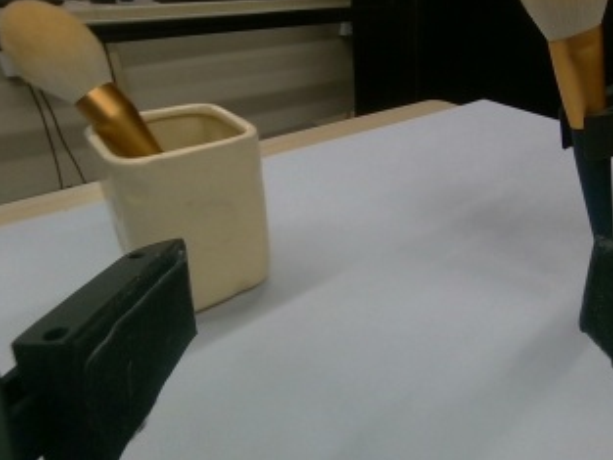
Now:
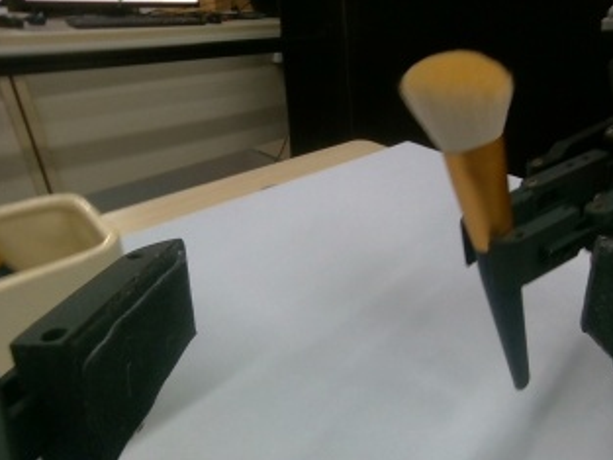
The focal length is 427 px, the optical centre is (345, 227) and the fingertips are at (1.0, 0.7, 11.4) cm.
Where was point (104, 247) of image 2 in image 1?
[248, 134]
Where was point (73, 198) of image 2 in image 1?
[211, 106]
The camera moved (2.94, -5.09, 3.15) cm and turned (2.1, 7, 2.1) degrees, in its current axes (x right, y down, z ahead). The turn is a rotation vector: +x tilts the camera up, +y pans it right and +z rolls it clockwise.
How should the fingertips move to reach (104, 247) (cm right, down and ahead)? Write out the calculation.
Same point in image 1: (248, 134)
Lens distortion: small
With the camera's turn undone = (248, 134) rotated by (-2.1, -7, -2.1) degrees = (189, 152)
Shift in y = 152 - 247 = -95 px
Pixels from centre = 152 - 227 = -75 px
Depth = (focal length · move down - pixels from centre · move ahead) / shift = (427 · (-5.09) - (-75) · 3.15) / (-95) = (-2173.43 - (-236.25)) / (-95) = -1937.18 / (-95) = 20.4 cm
Right of the camera = (x - centre x) · depth / focal length = (104 - 345) · 20.4 / 427 = -11.5 cm
Down from the camera = (y - centre y) · depth / focal length = (247 - 227) · 20.4 / 427 = 1.0 cm
Offset = (right, down, depth) - fingertips = (-11.5, 1.0, 20.4) - (1.0, 0.7, 11.4) = (-12.5, 0.3, 9.0) cm
Is that point where the fingertips would close? no
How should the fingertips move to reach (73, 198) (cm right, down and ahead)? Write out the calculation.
Same point in image 1: (211, 106)
Lens distortion: small
With the camera's turn undone = (211, 106) rotated by (-2.1, -7, -2.1) degrees = (148, 124)
Shift in x = 148 - 73 = 75 px
Pixels from centre = 148 - 345 = -197 px
Depth = (focal length · move right - pixels from centre · move ahead) / shift = (427 · 2.94 - (-197) · 3.15) / 75 = (1255.38 - (-620.55)) / 75 = 1875.93 / 75 = 25.0 cm
Right of the camera ≈ -16.1 cm
Down from the camera ≈ -1.7 cm
Offset = (right, down, depth) - fingertips = (-16.1, -1.7, 25.0) - (1.0, 0.7, 11.4) = (-17.1, -2.4, 13.6) cm
Is that point where the fingertips would close? no
